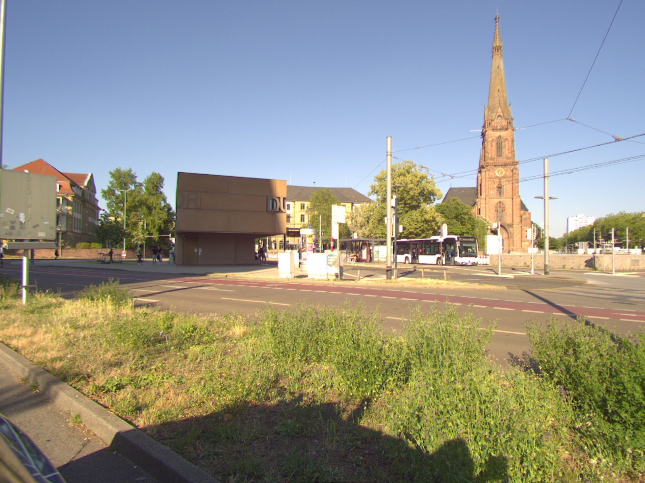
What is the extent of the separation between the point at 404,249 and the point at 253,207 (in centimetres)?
2063

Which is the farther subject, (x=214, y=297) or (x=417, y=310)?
(x=214, y=297)

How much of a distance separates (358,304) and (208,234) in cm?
2473

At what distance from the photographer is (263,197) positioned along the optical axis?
35336 mm

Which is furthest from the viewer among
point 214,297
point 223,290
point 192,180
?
point 192,180

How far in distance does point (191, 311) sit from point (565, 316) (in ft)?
30.0

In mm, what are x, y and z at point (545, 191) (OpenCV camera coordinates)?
(13865, -3011, 24548)

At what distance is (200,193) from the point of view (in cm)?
3354

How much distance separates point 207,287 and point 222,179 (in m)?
18.7

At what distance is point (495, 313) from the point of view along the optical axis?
9.70m

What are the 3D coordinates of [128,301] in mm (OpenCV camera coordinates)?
(-4453, 1333, 9401)

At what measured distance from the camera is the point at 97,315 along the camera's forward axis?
880 cm

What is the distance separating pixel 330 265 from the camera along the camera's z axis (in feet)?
59.5

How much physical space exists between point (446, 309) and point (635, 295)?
29.5 feet

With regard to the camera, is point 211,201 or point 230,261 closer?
point 211,201

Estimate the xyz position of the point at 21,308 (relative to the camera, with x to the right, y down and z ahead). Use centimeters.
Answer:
(-706, 153, 970)

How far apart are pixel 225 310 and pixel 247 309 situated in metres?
0.57

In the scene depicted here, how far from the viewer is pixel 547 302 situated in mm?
12029

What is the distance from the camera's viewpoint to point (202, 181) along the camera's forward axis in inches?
1325

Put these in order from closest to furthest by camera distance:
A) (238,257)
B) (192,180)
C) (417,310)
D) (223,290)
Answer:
1. (417,310)
2. (223,290)
3. (192,180)
4. (238,257)

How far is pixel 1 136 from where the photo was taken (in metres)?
11.7

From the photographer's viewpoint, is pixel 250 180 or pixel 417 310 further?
pixel 250 180

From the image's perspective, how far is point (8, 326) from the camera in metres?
7.27
